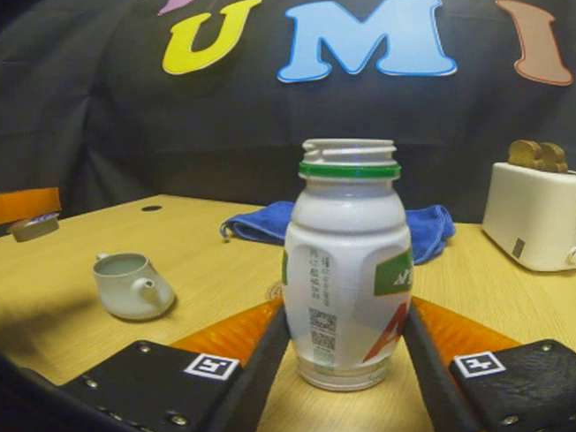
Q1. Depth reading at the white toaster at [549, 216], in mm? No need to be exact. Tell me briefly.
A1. Somewhere near 235mm.

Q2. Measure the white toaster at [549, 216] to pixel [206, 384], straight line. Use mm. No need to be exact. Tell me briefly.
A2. approx 369mm

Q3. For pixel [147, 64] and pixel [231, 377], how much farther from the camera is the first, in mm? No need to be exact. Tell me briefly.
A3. 650mm farther.

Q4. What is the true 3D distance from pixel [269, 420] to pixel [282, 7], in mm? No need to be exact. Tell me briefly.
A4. About 790mm.

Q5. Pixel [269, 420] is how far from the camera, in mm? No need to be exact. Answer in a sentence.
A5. The depth is 129mm.

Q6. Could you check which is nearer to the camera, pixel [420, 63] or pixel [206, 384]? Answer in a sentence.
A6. Pixel [206, 384] is closer.

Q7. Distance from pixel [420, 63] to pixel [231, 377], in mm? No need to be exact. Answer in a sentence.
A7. I'd say 591mm.

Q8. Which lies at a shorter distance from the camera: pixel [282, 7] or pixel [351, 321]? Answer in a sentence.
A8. Pixel [351, 321] is nearer.

